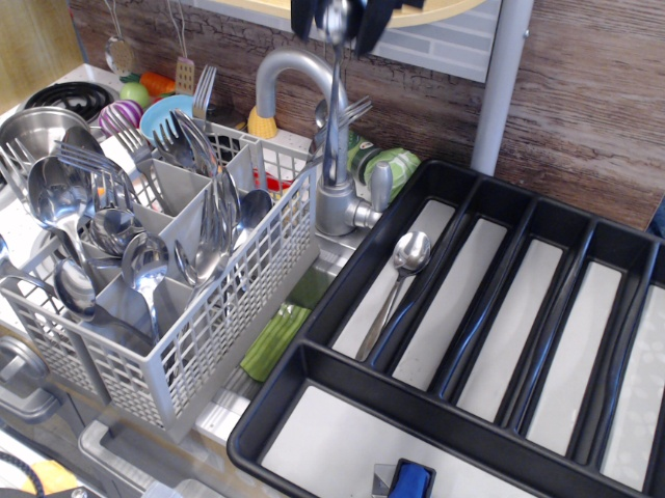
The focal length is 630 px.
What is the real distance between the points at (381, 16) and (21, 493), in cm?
32.5
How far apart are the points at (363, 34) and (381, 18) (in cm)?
1.8
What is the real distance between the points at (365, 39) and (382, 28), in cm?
1.5
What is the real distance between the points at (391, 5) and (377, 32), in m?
0.02
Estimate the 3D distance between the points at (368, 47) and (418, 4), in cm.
4.1
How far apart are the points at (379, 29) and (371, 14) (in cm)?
1.2
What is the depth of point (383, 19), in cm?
39.9
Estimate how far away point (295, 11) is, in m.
0.41
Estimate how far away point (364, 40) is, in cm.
41.4
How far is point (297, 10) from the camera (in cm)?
40.4
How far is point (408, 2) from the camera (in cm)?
39.9
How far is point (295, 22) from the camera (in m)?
0.41
